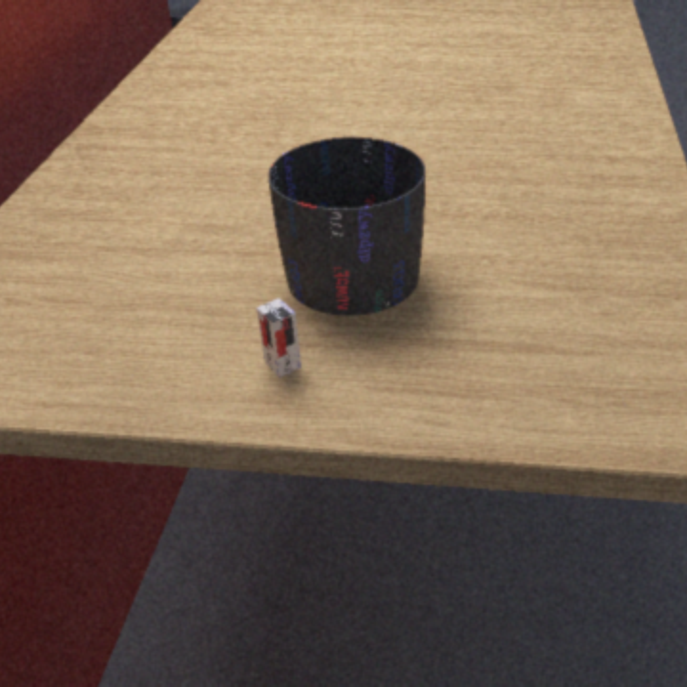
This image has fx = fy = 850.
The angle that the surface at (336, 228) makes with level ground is 89 deg.
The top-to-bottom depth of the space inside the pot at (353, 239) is 104 mm.
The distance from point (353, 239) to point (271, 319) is 100 mm.
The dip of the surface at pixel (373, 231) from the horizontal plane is 89 deg.
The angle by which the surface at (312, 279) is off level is 85 deg.
